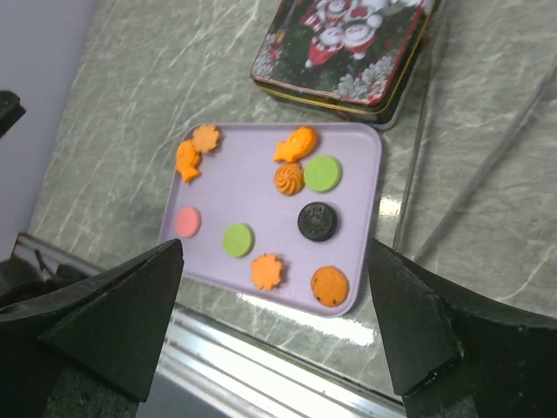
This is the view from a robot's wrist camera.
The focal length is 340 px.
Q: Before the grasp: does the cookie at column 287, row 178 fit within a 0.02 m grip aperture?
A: No.
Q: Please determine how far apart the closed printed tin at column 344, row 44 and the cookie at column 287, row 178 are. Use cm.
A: Somewhere around 15.9 cm.
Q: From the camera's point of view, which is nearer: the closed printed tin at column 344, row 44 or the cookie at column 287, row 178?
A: I'd say the closed printed tin.
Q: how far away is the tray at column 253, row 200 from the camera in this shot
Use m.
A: 0.450 m.
